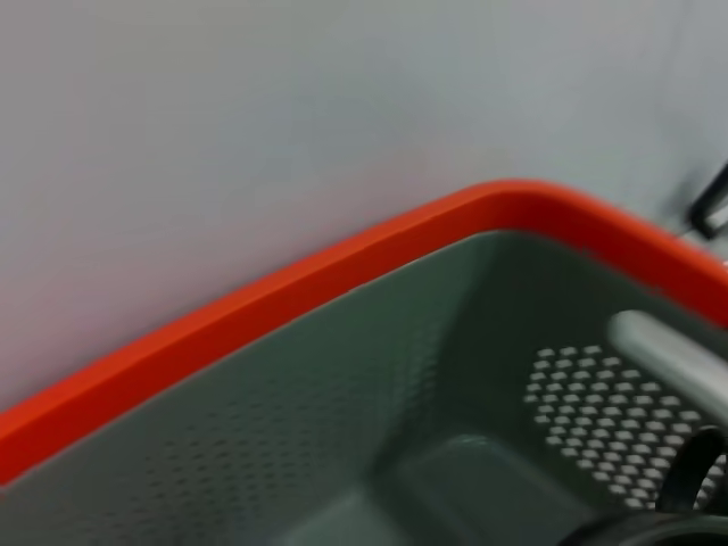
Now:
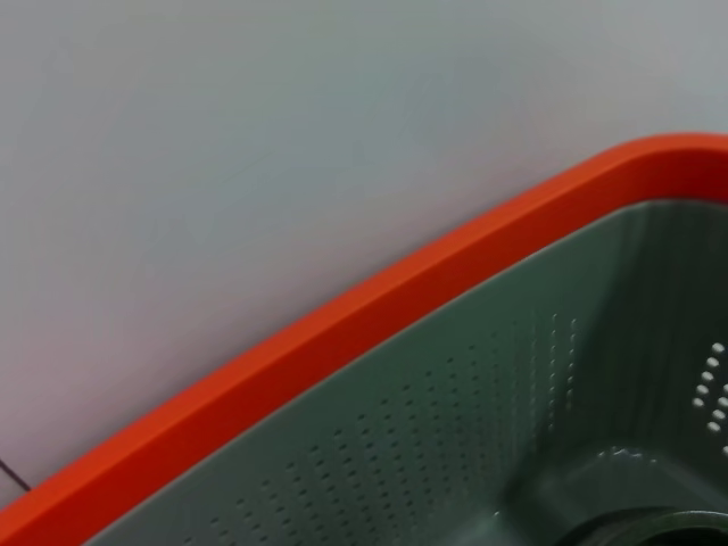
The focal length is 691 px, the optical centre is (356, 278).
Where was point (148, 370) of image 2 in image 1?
[70, 340]
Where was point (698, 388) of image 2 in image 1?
[528, 387]
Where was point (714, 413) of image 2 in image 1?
[539, 408]
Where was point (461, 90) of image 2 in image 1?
[355, 128]
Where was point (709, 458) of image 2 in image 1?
[537, 446]
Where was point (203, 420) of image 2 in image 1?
[120, 383]
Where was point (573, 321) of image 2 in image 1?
[434, 324]
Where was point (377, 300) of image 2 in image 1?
[275, 293]
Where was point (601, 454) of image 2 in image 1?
[451, 440]
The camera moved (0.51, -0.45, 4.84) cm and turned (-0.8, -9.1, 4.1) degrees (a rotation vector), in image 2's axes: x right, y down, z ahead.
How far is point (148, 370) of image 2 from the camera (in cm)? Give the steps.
In image 1: (70, 340)
Lens distortion: small
With the camera's turn undone = (70, 340) rotated by (0.8, 9.1, -4.1) degrees = (196, 343)
Shift in x = 196 - 148 = 48 px
Pixels from centre = 196 - 356 = -160 px
Depth = (focal length * move right - pixels from centre * move ahead) / shift = (691 * 0.51 - (-160) * 4.84) / 48 = (352.41 - (-774.4)) / 48 = 1126.81 / 48 = 23.5 cm
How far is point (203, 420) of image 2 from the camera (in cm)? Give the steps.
In image 1: (120, 383)
Lens distortion: small
With the camera's turn undone = (120, 383) rotated by (0.8, 9.1, -4.1) degrees = (245, 381)
Shift in x = 245 - 203 = 42 px
Pixels from centre = 245 - 356 = -111 px
Depth = (focal length * move right - pixels from centre * move ahead) / shift = (691 * 0.51 - (-111) * 4.84) / 42 = (352.41 - (-537.24)) / 42 = 889.65 / 42 = 21.2 cm
